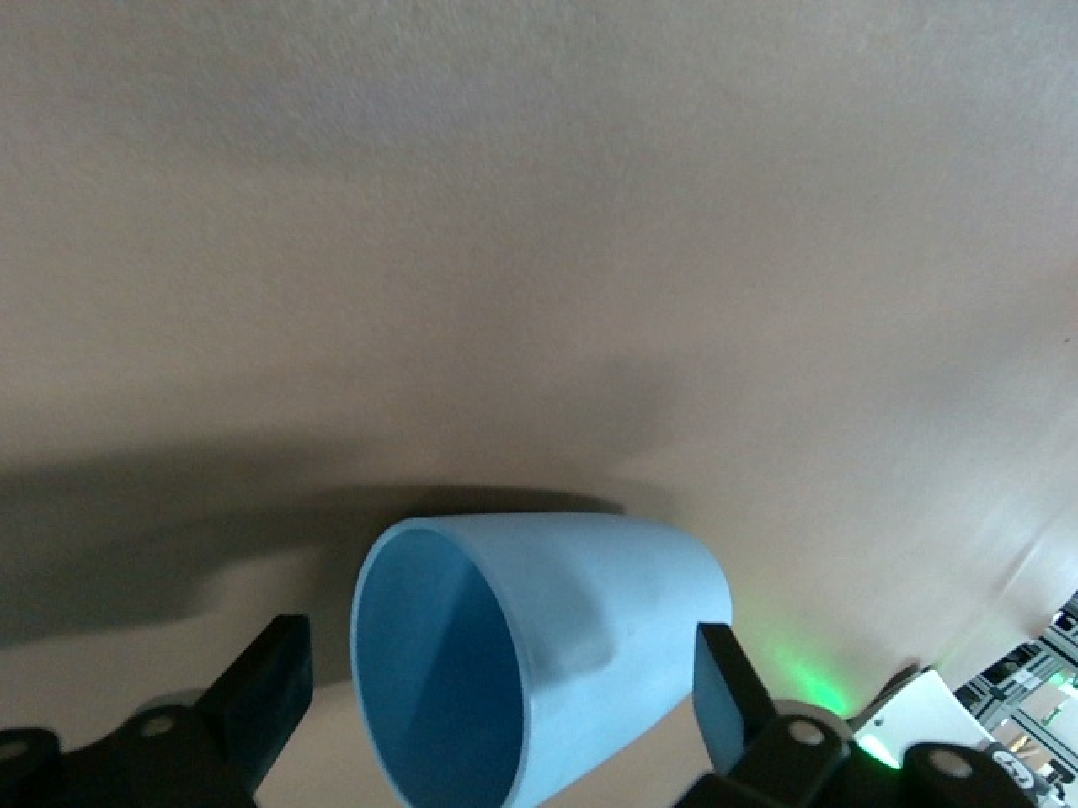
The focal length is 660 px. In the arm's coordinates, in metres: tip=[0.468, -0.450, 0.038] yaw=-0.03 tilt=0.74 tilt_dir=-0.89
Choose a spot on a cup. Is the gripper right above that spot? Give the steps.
Cup: pixel (590, 625)
Spot straight below the gripper: (503, 657)
Error right in the image ≈ 0.018 m
Error up in the image ≈ 0.014 m
Image right, in the arm's axes = (cos(yaw), sin(yaw)) = (cos(-0.03), sin(-0.03)) = (1.000, -0.030)
Image up, in the arm's axes = (-sin(yaw), cos(yaw)) = (0.030, 1.000)
Move = error right · image right + error up · image up = 0.018 · (1.000, -0.030) + 0.014 · (0.030, 1.000) = (0.018, 0.013) m
Goal = tip + move = (0.468, -0.450) + (0.018, 0.013) = (0.486, -0.437) m
Length of the move = √(0.018² + 0.013²) = 0.022 m
Lined up (within 0.02 m)? 0.022 ≥ 0.02, so no
